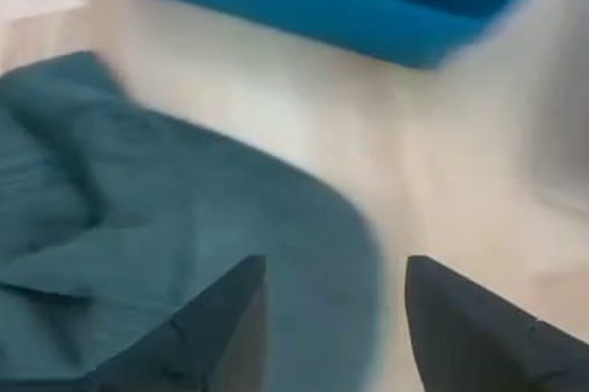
**How far do I shift left or right to line up with the blue bin @ (x=394, y=13), in cm?**
The sideways correction needed to align the end effector with the blue bin @ (x=394, y=13) is 2.6 cm right.

**The blue bin @ (x=394, y=13) relative to the end effector axis, up/down, as seen from the wrist camera, in cm?**
The vertical component of the blue bin @ (x=394, y=13)'s offset from the gripper axis, in the wrist image, is 5.1 cm up.

**How far must I push the gripper forward so the fingertips line up with the blue bin @ (x=394, y=13), in cm?**
Ignoring sideways offset, the blue bin @ (x=394, y=13) is ahead of the fingertips along the gripper's pointing direction by 10.0 cm.

